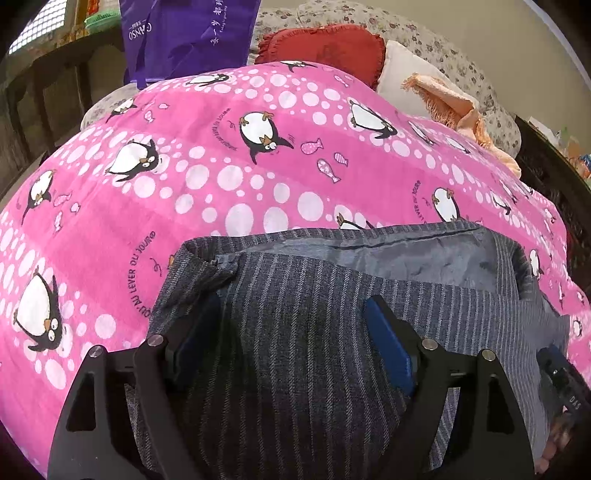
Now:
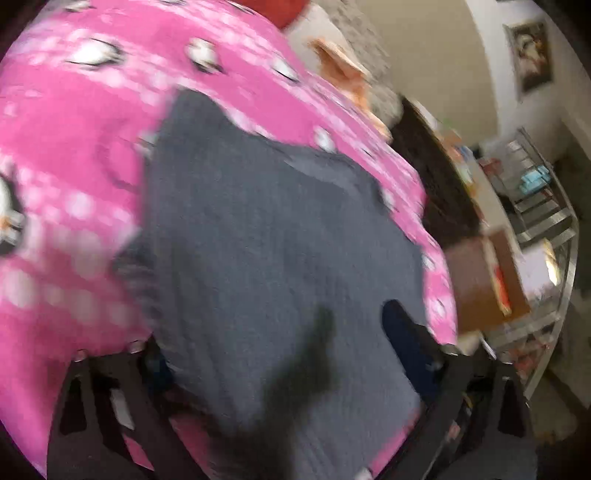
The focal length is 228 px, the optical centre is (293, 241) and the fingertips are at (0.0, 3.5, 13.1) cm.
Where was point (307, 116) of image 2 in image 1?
[411, 176]
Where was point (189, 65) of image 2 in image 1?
[240, 150]
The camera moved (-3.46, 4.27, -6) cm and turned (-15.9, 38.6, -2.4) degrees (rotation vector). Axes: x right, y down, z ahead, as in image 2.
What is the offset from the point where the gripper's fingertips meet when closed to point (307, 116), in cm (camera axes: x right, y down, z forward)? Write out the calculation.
In image 1: (411, 176)
Lens distortion: too large to triangulate
Depth ≈ 25.3 cm
Right of the camera ≈ 1.8 cm
Down from the camera ≈ -15.5 cm
Offset = (right, down, depth) - fingertips = (1.8, -15.5, 25.3) - (0.0, 3.5, 13.1) = (1.8, -19.0, 12.2) cm
Would the fingertips close on that exact spot? no
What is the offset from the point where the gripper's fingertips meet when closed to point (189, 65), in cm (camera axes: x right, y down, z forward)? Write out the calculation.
In image 1: (240, 150)
Lens distortion: too large to triangulate
Depth ≈ 14.2 cm
Right of the camera ≈ -9.3 cm
Down from the camera ≈ -15.6 cm
Offset = (right, down, depth) - fingertips = (-9.3, -15.6, 14.2) - (0.0, 3.5, 13.1) = (-9.3, -19.1, 1.1) cm
Would the fingertips close on that exact spot? no
